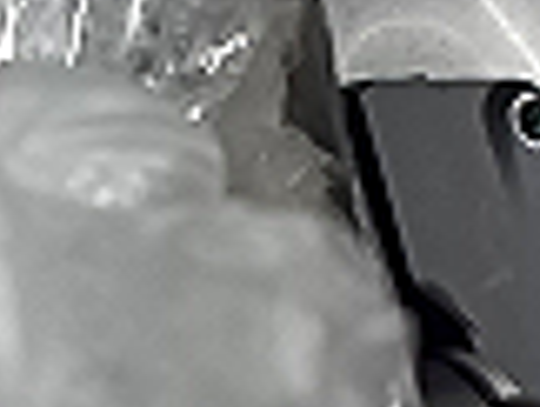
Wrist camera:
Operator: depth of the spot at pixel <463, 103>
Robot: Around 23.6 in.
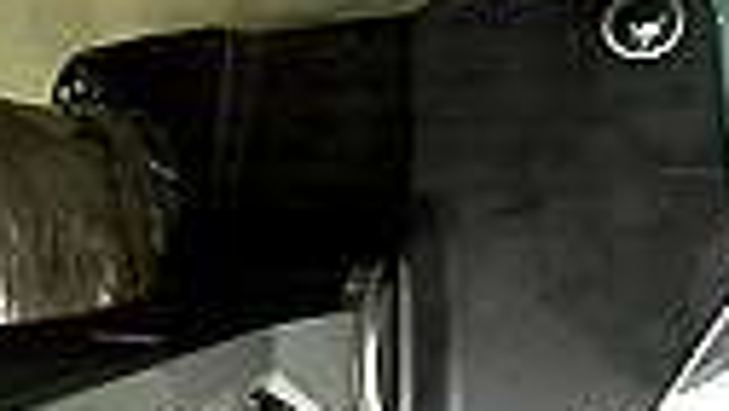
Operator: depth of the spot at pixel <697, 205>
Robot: Around 14.7 in.
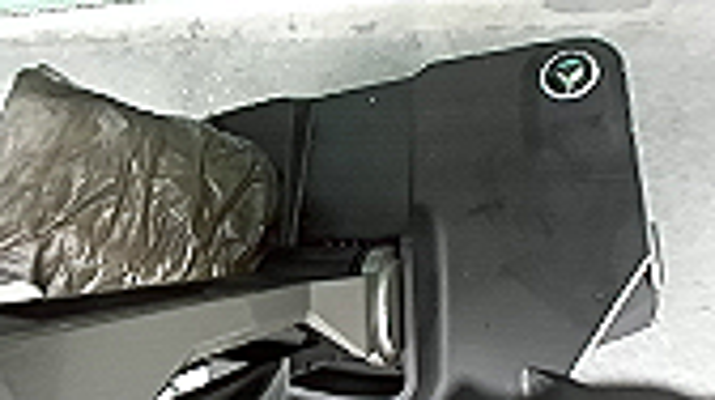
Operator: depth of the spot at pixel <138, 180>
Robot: Around 14.0 in.
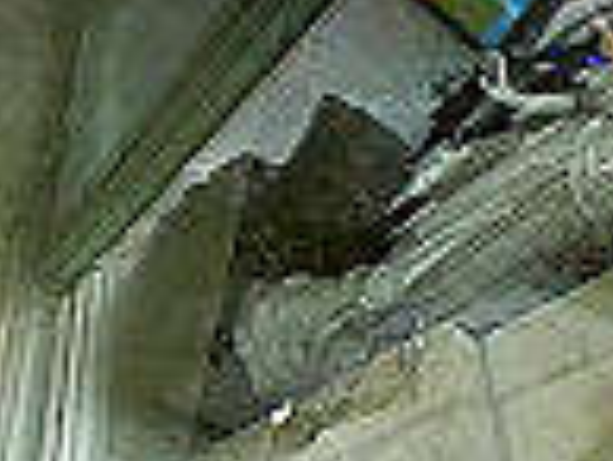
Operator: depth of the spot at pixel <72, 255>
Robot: Around 46.5 in.
